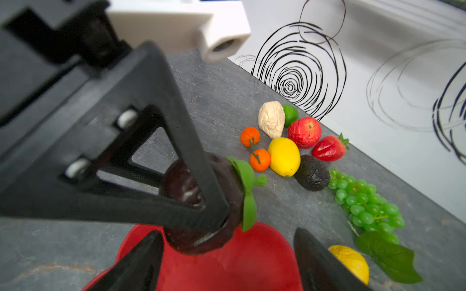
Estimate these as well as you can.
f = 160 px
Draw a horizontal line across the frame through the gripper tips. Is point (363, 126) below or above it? above
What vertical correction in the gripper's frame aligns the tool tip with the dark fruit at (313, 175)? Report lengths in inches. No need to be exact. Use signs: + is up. -4
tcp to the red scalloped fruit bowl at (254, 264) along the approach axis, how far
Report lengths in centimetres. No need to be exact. 7
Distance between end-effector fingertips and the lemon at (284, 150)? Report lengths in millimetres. 257
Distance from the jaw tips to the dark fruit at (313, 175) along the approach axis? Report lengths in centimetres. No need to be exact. 19
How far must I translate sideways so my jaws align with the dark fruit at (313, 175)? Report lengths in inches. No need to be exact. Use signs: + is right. +6
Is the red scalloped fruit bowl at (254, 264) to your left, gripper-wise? nope
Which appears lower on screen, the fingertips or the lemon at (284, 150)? the fingertips
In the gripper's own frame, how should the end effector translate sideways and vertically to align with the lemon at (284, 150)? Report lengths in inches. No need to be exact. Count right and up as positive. (+5, -3)
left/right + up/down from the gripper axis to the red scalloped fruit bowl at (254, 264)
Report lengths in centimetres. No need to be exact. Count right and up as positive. (+4, -15)
